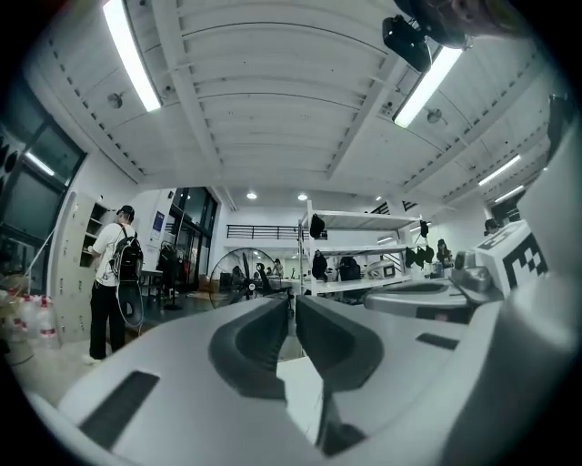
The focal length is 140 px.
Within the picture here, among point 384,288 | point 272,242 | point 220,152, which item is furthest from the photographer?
point 272,242

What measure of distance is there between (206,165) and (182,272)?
11.360ft

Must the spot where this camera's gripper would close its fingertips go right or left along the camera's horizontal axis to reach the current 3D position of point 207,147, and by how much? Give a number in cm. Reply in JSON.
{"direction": "left", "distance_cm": 113.4}

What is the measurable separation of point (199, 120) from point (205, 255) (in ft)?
18.63

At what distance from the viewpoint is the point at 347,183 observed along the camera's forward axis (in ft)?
7.84

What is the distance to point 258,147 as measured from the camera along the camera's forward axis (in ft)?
5.95

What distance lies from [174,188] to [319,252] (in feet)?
13.63

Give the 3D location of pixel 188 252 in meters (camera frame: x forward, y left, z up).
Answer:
(4.277, 3.666, -0.846)

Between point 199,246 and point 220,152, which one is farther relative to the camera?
point 199,246

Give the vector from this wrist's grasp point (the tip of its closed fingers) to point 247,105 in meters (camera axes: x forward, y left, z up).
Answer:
(1.079, 0.481, 1.443)

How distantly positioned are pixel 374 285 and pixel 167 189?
4713mm

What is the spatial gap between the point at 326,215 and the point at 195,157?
7.230 feet

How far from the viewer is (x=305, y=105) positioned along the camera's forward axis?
1220 millimetres

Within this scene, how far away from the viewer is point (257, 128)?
1.51 m

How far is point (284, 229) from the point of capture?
769.4 centimetres

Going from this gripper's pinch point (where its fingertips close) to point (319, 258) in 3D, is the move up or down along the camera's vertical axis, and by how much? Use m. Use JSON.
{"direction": "down", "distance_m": 0.227}

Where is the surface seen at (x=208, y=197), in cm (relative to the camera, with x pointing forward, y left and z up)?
(589.1, 387.0, 153.1)

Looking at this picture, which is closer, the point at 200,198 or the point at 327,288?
the point at 327,288

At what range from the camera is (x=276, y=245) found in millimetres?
7344

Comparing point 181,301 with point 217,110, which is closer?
point 217,110

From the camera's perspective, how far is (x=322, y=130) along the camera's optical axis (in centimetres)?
154.7

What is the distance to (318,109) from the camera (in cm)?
127.0

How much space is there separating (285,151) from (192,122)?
1.29 metres

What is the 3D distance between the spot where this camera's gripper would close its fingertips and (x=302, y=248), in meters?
1.84

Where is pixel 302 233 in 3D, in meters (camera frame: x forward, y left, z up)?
(2.034, -0.181, -0.063)

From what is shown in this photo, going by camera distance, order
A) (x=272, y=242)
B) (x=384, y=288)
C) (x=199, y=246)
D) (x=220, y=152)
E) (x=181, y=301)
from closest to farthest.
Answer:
(x=384, y=288) → (x=220, y=152) → (x=181, y=301) → (x=199, y=246) → (x=272, y=242)

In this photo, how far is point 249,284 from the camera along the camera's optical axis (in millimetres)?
1242
